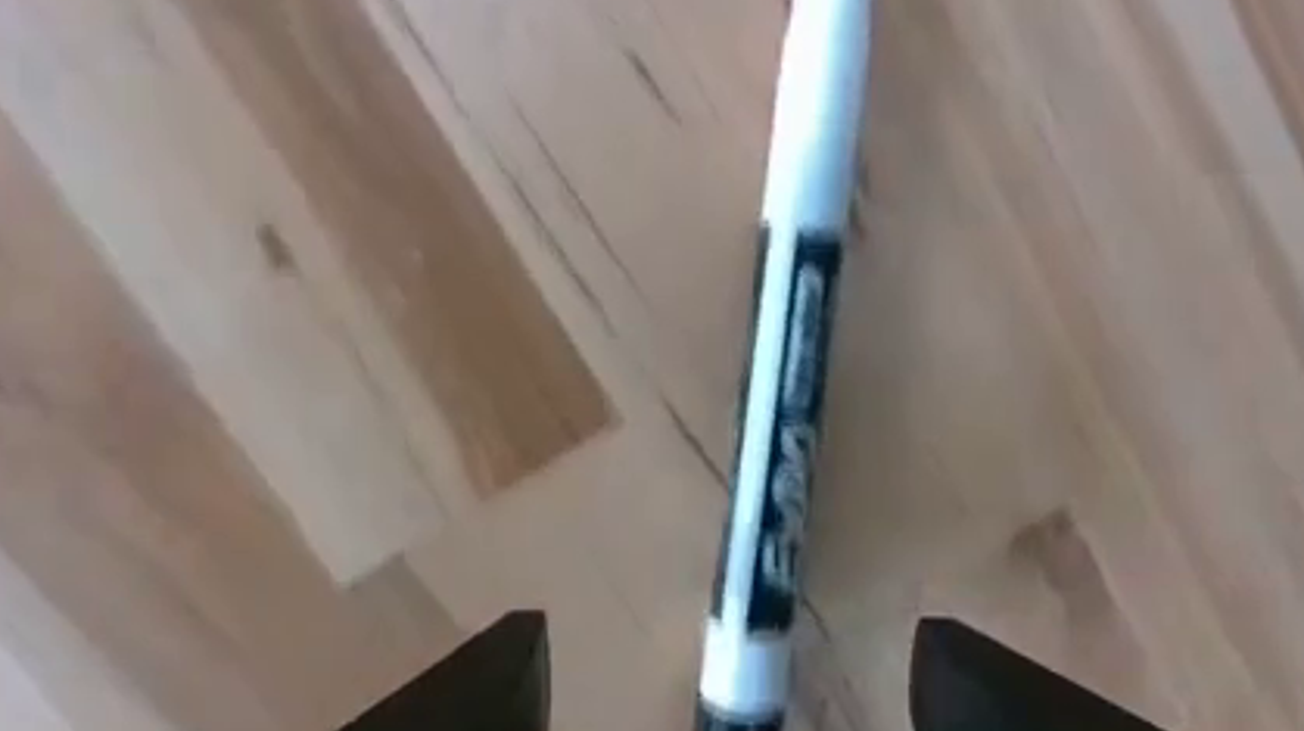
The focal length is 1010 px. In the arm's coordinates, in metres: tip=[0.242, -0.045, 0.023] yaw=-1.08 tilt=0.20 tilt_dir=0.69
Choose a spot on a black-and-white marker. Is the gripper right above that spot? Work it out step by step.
Black-and-white marker: pixel (770, 486)
Going straight down, the gripper lands at: (747, 627)
Offset right in the picture ≈ 0.003 m
Offset up in the picture ≈ 0.018 m
Picture right, in the arm's axes = (cos(yaw), sin(yaw)) = (cos(-1.08), sin(-1.08)) = (0.471, -0.882)
Picture up, in the arm's axes = (-sin(yaw), cos(yaw)) = (0.882, 0.471)
Move = offset right · picture right + offset up · picture up = 0.003 · (0.471, -0.882) + 0.018 · (0.882, 0.471) = (0.017, 0.006) m
Goal = tip + move = (0.242, -0.045) + (0.017, 0.006) = (0.259, -0.039) m
Distance to move = √(0.017² + 0.006²) = 0.018 m
Lined up (within 0.02 m)? 0.018 < 0.02, so yes
